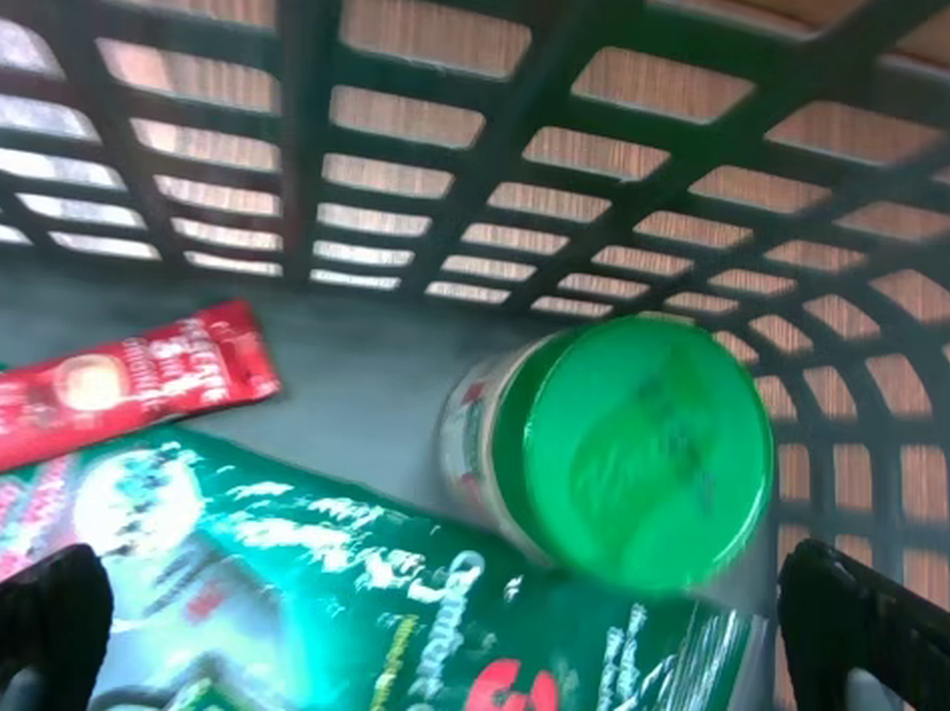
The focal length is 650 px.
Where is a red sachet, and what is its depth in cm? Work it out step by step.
Pixel: (47, 408)
Endpoints: (14, 369), (41, 459)
Size in pixels = sqrt((41 - 14)^2 + (459 - 369)^2) = 94 px
Real size: about 2.8 cm
Distance from the camera = focal length * real size / size in pixels = 650 * 2.8 / 94 = 19.4 cm
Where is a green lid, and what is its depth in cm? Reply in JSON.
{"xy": [647, 454], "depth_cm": 15.1}
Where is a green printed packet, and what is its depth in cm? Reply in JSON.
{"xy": [306, 589], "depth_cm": 20.4}
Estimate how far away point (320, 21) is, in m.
0.095
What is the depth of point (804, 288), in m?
0.178
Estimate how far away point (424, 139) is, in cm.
12.4
